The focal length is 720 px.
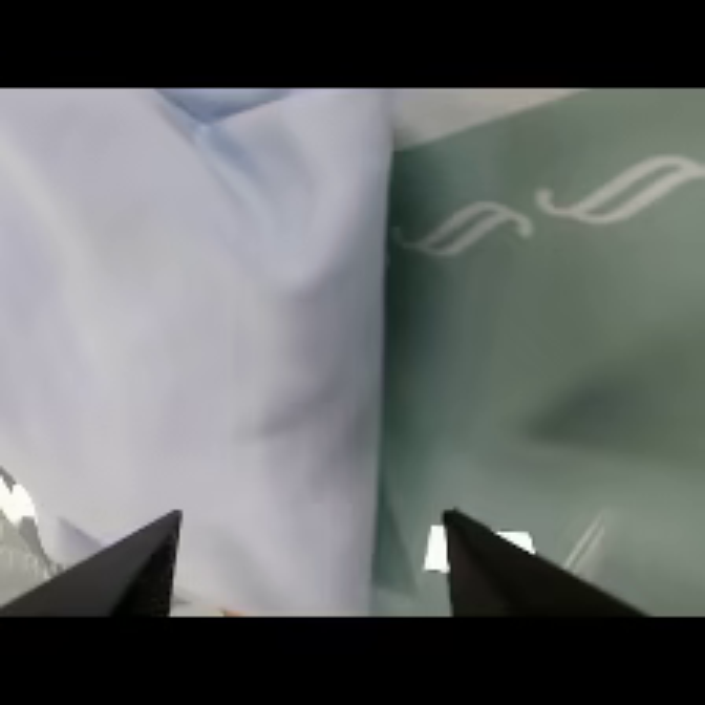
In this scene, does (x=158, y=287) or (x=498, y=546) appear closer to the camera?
(x=498, y=546)

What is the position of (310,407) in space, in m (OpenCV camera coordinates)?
(0.001, 0.005, 0.208)

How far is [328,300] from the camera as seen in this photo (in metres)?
0.189

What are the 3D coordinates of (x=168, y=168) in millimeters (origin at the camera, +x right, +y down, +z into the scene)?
(-40, -65, 211)

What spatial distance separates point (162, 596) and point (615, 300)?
123 mm

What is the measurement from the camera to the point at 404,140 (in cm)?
16.0

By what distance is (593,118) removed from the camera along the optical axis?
0.134 meters

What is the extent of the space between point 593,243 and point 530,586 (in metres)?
0.070

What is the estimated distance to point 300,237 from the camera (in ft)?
0.609

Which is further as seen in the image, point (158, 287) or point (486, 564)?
point (158, 287)

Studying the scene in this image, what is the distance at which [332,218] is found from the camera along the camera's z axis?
0.580 feet

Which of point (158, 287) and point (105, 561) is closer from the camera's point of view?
point (105, 561)

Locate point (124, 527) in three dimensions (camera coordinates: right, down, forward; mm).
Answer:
(-74, 55, 294)

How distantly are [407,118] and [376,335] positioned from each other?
0.182 feet

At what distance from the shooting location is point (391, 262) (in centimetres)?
17.7

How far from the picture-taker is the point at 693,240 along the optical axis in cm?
13.2

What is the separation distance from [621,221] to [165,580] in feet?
0.428

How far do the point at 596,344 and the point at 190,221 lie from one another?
0.120m

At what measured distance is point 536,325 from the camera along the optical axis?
0.159 meters

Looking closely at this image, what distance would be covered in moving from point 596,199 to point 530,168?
1.5 centimetres

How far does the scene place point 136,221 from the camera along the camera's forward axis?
0.229 metres
